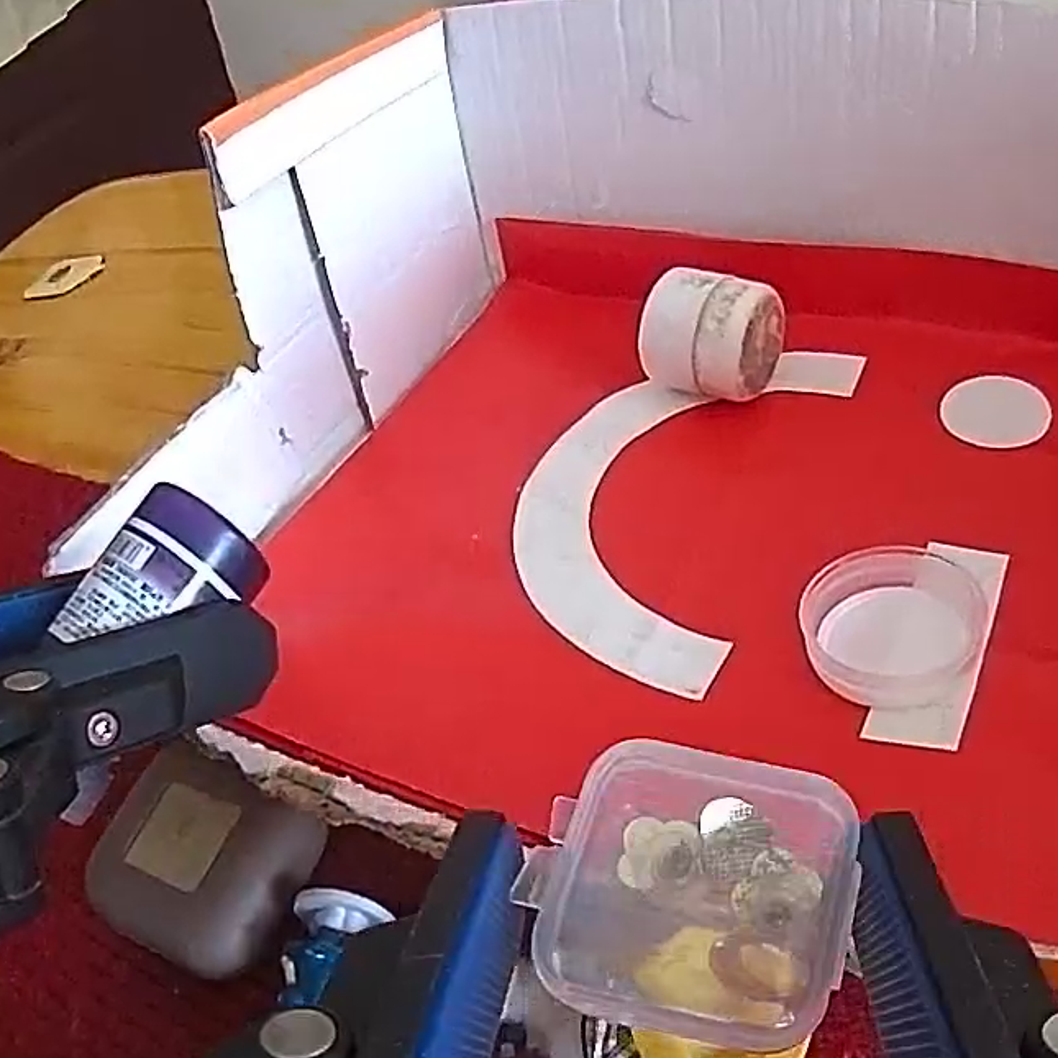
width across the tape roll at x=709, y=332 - 4.1 cm.
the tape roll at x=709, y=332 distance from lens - 27.0 cm.
